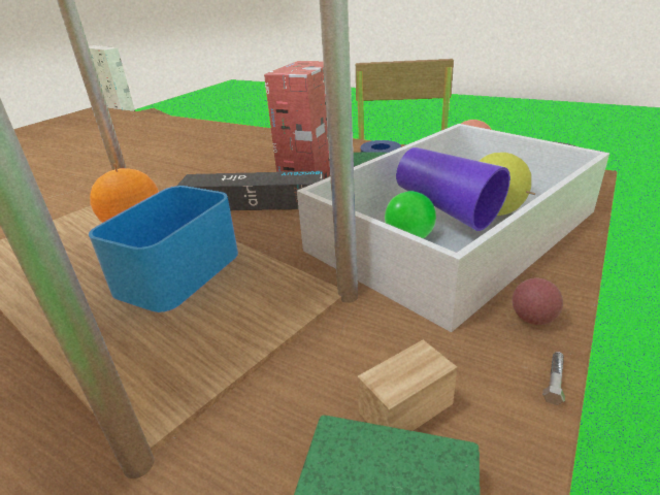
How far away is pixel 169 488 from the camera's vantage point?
0.934 ft

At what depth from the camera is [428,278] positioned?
0.385m

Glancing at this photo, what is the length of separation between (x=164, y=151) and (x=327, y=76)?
2.028ft

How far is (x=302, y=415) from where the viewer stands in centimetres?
32.6

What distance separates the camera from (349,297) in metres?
0.430

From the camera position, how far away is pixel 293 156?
0.657 meters

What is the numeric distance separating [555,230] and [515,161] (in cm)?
9.2

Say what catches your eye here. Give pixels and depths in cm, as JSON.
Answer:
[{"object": "ball", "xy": [537, 301], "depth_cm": 36.9}, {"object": "bolt", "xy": [555, 381], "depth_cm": 32.6}, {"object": "cup", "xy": [456, 185], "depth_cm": 47.2}, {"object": "block", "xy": [407, 388], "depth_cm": 29.1}]

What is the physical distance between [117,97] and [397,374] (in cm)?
185.7

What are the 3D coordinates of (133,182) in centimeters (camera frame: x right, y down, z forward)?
(-23.4, -7.8, 54.0)

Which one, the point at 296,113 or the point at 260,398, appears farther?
the point at 296,113

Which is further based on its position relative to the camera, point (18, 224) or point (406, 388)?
point (406, 388)

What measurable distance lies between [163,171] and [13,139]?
604 millimetres

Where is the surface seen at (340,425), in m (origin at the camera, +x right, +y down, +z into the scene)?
(0.007, 0.113, 0.286)

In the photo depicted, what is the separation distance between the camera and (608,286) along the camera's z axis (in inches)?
74.84

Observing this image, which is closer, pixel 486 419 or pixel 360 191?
pixel 486 419

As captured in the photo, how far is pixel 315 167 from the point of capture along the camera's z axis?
0.655 m

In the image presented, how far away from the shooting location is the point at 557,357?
34.6cm
